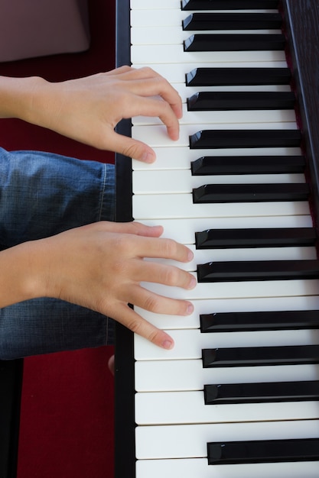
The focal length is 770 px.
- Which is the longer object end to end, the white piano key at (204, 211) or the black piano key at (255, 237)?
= white piano key
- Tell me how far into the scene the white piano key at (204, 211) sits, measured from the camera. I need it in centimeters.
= 63.0
